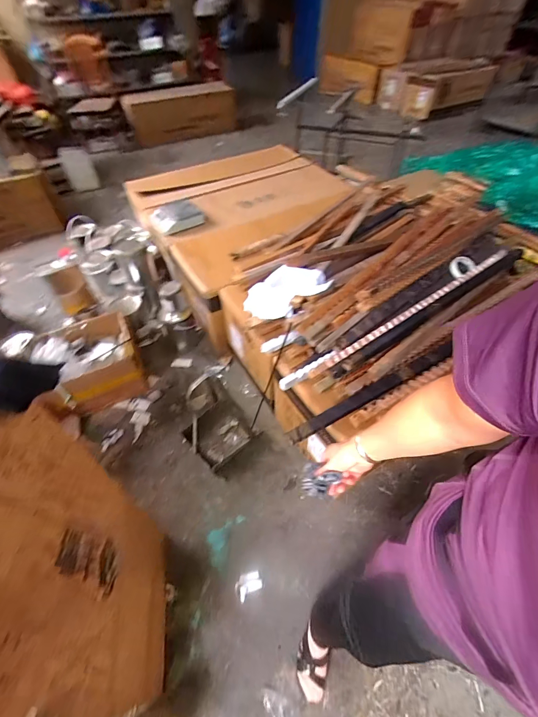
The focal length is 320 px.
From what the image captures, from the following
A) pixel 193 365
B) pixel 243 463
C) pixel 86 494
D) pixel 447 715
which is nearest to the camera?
pixel 86 494

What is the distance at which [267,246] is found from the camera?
4.633 ft

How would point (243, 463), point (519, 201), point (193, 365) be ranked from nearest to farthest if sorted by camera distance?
point (243, 463) → point (193, 365) → point (519, 201)

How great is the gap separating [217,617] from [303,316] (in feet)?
3.230

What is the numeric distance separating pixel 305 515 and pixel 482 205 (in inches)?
71.46

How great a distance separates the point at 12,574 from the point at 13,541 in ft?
0.134

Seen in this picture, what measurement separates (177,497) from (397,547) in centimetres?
99.3

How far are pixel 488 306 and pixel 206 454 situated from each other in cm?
122.6

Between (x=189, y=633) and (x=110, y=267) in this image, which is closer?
(x=189, y=633)

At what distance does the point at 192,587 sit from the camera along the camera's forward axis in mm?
1009

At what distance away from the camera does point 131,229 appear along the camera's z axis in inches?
76.27

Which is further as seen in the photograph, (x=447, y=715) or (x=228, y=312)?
(x=228, y=312)

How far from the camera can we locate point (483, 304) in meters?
1.154

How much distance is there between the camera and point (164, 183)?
2.198 meters

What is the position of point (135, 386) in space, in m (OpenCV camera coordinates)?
(-0.594, 0.125, 1.425)

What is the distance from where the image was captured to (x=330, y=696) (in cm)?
85.9

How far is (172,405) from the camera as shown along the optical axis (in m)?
1.469

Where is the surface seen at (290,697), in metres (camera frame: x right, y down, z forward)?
(0.059, 0.916, 0.867)

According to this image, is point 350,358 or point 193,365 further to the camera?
point 193,365

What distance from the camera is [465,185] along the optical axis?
2025 mm

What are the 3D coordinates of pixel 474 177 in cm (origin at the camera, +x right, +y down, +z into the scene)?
(132.3, -116.5, 206.4)

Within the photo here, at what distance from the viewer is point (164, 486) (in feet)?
4.095

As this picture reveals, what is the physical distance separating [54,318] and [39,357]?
62.1 centimetres
